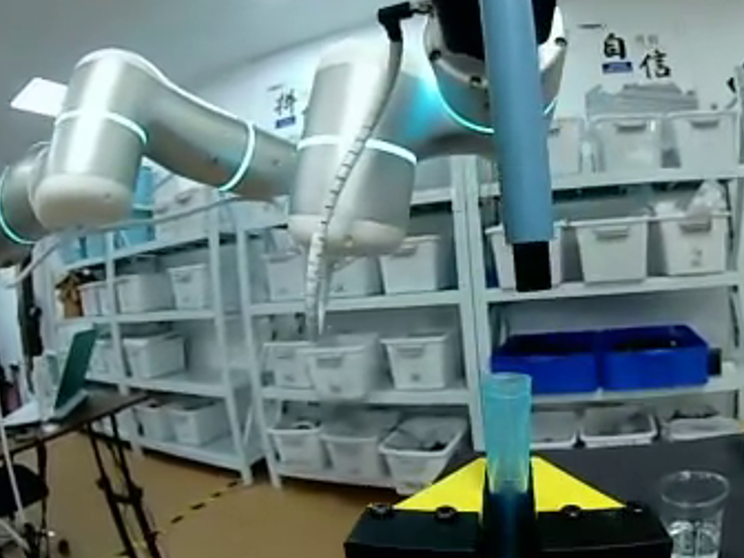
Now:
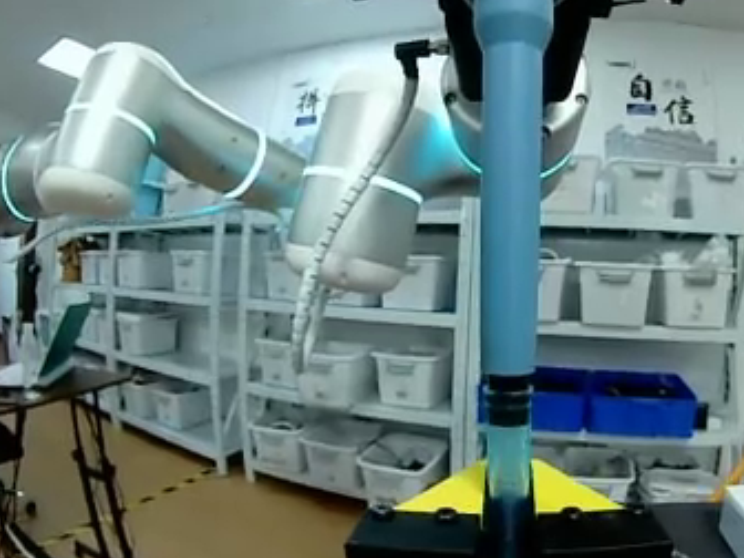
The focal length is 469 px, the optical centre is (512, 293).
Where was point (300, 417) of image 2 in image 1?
[317, 414]
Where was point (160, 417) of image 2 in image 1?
[179, 436]
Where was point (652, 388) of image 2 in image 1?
[662, 340]
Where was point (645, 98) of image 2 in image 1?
[619, 56]
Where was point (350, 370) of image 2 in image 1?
[362, 360]
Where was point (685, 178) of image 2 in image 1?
[669, 128]
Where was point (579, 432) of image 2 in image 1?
[595, 392]
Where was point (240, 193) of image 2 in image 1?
[234, 184]
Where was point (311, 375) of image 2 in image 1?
[323, 370]
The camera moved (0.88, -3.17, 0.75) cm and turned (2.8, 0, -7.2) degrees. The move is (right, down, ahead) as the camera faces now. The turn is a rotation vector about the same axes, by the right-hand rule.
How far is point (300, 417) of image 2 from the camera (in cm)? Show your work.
Match in image 1: (317, 414)
Lens distortion: too large to triangulate
Estimated depth ≈ 222.0 cm
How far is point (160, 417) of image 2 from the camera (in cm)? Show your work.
Match in image 1: (179, 436)
Lens distortion: too large to triangulate
Estimated depth ≈ 223.0 cm
